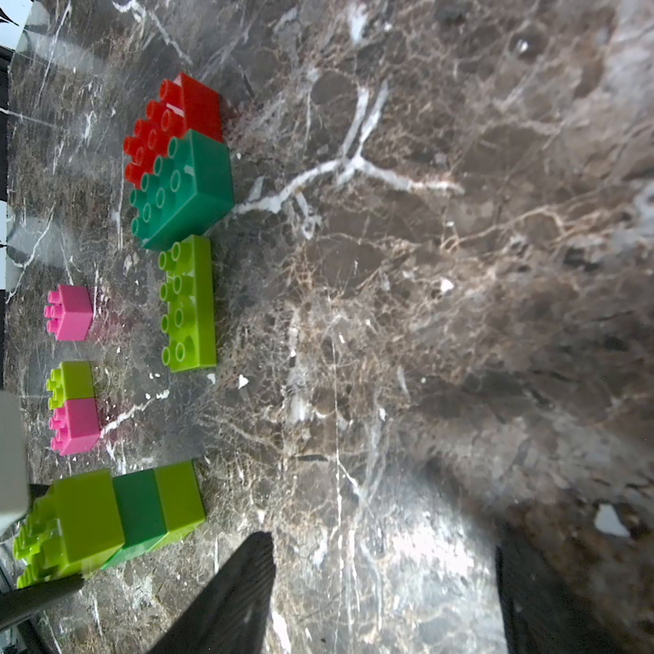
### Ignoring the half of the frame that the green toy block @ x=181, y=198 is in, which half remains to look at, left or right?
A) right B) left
A)

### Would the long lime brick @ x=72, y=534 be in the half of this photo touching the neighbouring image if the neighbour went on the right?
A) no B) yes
A)

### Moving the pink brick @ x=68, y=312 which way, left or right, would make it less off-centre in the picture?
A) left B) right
B)

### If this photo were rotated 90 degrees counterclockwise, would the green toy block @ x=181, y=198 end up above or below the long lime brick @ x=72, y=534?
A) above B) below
A)

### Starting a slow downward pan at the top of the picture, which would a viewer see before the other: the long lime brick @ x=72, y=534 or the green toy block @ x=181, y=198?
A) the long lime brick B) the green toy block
B)

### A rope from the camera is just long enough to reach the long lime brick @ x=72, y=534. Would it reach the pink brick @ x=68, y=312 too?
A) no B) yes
A)

